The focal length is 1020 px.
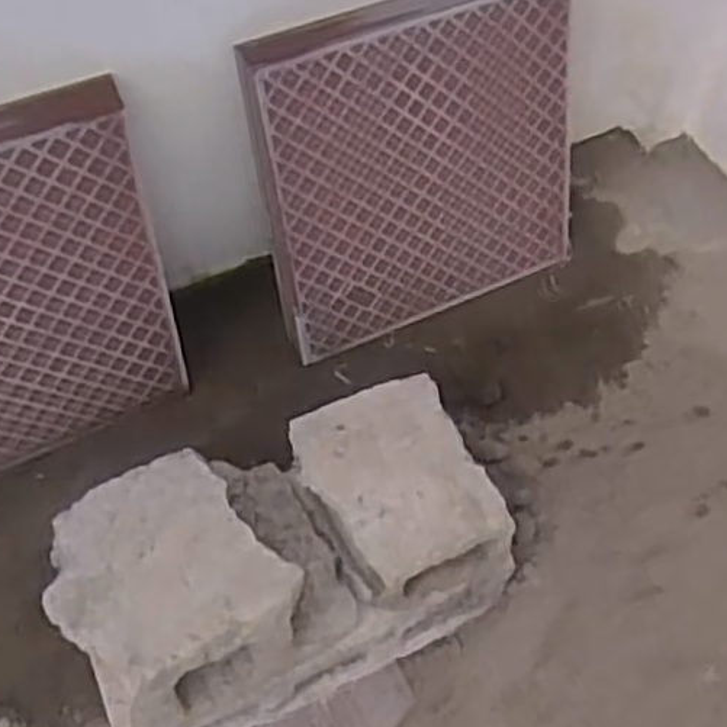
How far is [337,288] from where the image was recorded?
116.5 centimetres

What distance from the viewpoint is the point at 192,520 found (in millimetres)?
883

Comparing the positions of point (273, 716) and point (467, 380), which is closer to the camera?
point (273, 716)

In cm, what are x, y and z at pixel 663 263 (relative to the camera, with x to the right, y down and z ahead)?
(38.9, -13.0, 131.6)

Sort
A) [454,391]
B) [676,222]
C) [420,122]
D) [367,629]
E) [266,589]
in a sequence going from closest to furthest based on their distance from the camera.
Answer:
[266,589], [367,629], [420,122], [454,391], [676,222]

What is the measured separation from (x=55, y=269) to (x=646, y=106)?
0.79 metres

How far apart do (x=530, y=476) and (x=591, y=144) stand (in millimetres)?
517

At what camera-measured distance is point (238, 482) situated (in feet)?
3.25

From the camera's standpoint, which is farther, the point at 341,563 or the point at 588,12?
the point at 588,12

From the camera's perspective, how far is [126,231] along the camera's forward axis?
39.50 inches

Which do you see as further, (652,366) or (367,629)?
(652,366)

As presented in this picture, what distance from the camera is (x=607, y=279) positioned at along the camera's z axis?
4.269 feet

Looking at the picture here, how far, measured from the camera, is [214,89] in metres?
1.01

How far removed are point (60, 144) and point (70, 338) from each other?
22.3cm

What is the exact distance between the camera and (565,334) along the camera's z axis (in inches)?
49.34

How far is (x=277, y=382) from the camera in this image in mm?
1205

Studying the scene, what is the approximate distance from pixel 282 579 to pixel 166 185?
1.482 feet

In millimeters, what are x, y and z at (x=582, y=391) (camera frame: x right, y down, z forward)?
(258, 32, 1201)

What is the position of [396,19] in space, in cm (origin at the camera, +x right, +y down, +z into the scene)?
(3.4, -35.1, 102.1)

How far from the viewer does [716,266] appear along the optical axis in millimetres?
1309

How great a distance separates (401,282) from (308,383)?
0.534ft

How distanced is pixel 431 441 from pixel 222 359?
1.554 feet

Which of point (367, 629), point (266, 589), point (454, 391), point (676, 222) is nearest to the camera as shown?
point (266, 589)
